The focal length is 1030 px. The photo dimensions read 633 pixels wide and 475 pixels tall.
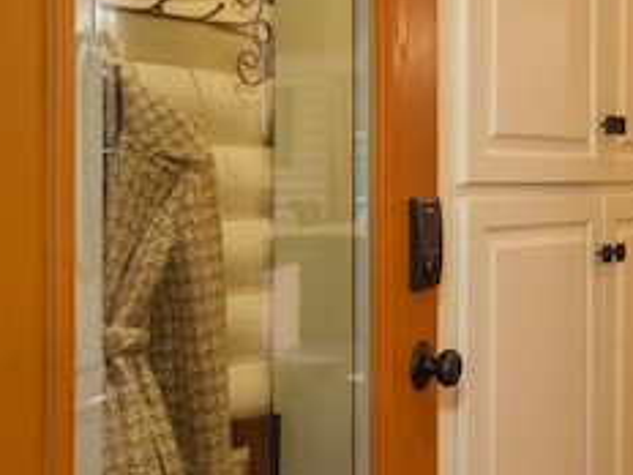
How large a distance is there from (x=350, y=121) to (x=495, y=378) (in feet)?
2.08

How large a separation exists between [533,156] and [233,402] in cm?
75

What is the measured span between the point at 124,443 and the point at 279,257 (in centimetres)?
34

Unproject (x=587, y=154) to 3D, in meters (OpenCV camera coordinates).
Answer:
(0.56, -0.17, 2.07)

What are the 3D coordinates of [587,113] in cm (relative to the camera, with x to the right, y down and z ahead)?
(57, -26, 207)

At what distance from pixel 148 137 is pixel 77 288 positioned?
0.37 m

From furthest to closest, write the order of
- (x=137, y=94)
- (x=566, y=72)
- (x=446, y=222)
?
(x=566, y=72) > (x=446, y=222) > (x=137, y=94)

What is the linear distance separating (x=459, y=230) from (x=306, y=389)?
15.8 inches

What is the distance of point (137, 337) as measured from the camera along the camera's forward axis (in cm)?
131

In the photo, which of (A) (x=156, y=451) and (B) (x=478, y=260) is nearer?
(A) (x=156, y=451)

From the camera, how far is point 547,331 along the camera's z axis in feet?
6.48

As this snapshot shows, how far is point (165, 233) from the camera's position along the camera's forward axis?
1.37m

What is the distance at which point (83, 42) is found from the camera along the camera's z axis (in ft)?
3.35

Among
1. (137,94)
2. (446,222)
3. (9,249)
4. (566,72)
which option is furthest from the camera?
(566,72)

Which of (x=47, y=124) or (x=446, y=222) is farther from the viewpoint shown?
(x=446, y=222)

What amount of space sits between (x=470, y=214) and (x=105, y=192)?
758 mm

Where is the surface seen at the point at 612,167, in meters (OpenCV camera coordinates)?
(0.64, -0.15, 2.16)

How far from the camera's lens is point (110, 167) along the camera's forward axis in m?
1.20

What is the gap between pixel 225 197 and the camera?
146 centimetres

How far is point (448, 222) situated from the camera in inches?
66.6

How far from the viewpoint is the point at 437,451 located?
5.17 feet

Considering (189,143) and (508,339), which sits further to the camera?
(508,339)

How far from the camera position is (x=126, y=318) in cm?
127
